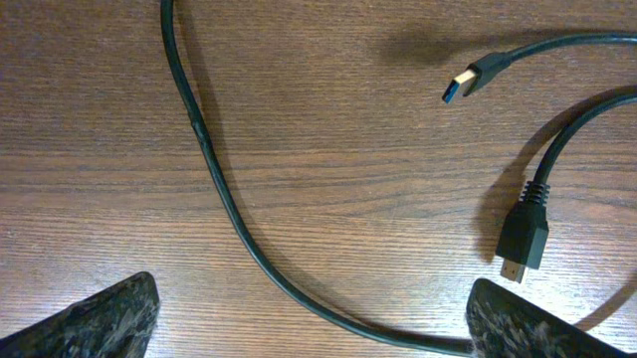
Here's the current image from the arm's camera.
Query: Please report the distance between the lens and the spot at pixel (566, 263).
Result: 7.0 in.
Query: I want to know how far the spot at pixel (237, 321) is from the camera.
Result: 7.0 in.
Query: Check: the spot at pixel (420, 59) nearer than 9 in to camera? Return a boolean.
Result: True
